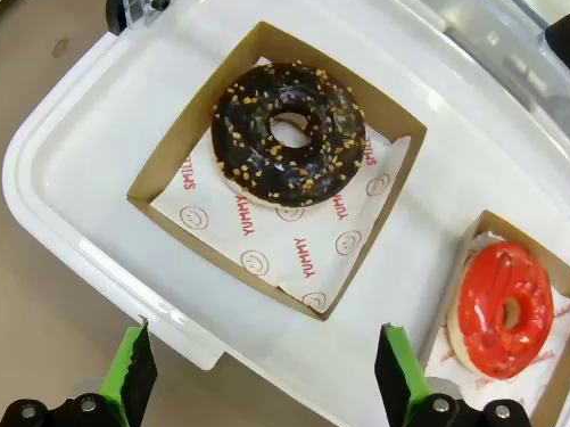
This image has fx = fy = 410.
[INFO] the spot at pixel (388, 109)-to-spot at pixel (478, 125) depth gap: 5cm
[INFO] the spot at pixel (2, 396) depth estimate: 20cm
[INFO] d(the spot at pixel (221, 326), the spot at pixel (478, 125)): 25cm
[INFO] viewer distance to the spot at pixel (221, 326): 23cm
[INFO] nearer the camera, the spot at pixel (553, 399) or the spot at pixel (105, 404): the spot at pixel (105, 404)
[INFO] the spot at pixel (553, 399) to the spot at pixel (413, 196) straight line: 20cm
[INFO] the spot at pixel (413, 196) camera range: 28cm
